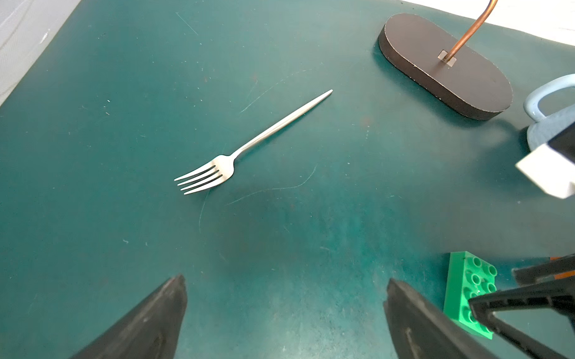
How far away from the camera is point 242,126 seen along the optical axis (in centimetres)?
25.2

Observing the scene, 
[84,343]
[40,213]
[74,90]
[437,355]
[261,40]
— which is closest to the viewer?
[437,355]

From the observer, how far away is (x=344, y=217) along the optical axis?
0.750 ft

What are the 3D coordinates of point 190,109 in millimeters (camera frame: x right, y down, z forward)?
(-116, -78, 251)

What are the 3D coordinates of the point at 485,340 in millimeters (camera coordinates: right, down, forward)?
(188, 143, 204)

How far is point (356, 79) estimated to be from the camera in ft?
1.007

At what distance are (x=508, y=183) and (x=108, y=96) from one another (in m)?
0.507

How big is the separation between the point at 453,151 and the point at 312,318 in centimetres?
26.7

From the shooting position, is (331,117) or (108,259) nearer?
(108,259)

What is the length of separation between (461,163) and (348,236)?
19.0cm

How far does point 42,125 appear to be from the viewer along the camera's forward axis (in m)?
0.220

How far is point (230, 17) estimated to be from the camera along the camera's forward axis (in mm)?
318

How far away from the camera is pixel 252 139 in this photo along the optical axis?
9.63 inches

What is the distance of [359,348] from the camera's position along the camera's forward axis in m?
0.188

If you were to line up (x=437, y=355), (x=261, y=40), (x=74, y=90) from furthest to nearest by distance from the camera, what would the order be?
(x=261, y=40)
(x=74, y=90)
(x=437, y=355)

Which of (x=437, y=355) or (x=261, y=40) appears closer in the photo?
(x=437, y=355)

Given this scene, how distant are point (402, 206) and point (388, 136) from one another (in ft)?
0.291

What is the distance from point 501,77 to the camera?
32.7 cm

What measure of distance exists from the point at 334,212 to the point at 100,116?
278mm

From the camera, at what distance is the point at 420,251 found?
0.227 meters

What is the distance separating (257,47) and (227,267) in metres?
0.277

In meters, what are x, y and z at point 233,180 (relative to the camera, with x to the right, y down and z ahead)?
(-0.058, 0.001, 0.227)
